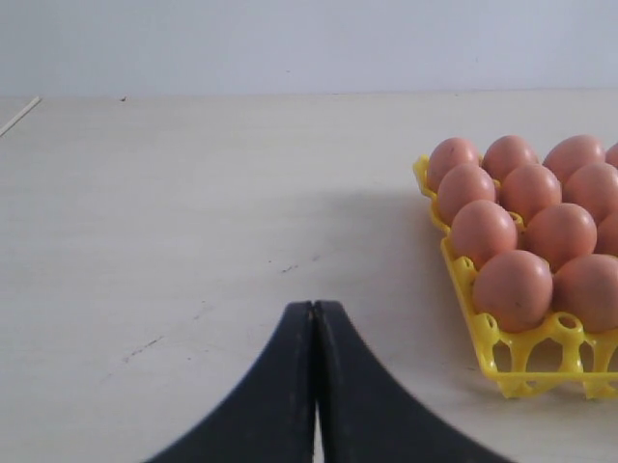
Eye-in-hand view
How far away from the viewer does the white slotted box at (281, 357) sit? This image doesn't seem to have a white slotted box in it.
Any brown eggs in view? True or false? true
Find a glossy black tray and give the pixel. I can't find the glossy black tray in this picture.
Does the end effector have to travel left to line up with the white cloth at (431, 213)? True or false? I don't see any white cloth in this image.
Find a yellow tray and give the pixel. (521, 368)
